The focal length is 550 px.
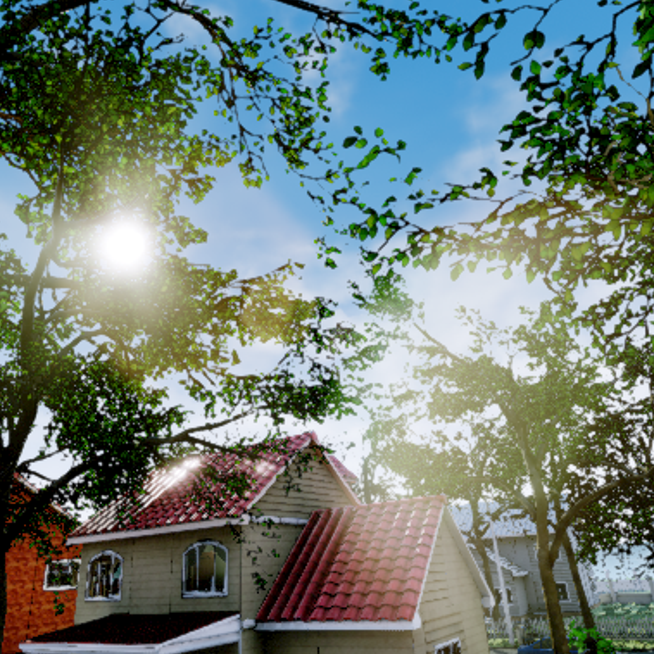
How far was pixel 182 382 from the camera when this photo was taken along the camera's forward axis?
8669mm

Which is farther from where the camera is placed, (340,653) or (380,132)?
(340,653)

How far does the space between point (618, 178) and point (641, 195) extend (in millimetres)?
383

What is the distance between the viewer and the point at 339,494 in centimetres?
2282

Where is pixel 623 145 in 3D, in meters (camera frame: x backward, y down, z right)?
(-3.63, -1.18, 1.94)

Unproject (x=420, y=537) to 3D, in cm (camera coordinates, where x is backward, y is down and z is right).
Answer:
(-1693, 646, 285)

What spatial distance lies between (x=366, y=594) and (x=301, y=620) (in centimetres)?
233

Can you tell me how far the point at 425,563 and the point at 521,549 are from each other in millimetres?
35496

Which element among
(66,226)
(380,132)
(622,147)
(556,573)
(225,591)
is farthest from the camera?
(556,573)

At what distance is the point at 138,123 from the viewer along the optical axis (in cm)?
1840

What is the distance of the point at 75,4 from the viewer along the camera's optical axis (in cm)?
1382

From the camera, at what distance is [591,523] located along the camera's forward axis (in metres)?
19.8

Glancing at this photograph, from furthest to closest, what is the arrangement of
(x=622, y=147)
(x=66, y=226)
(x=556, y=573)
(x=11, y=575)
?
(x=556, y=573) → (x=11, y=575) → (x=66, y=226) → (x=622, y=147)

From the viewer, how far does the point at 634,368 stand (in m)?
22.4

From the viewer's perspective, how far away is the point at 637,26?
2914 mm

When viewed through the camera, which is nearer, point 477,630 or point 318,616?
point 318,616

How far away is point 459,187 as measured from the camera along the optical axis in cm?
416

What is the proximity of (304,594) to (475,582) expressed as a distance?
21.3 ft

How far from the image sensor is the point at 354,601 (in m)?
15.7

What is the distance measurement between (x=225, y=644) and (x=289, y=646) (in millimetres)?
1906

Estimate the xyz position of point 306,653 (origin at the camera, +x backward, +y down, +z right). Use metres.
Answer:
(-16.14, 9.57, -0.61)

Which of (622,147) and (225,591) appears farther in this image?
(225,591)

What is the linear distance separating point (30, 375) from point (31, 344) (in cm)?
178
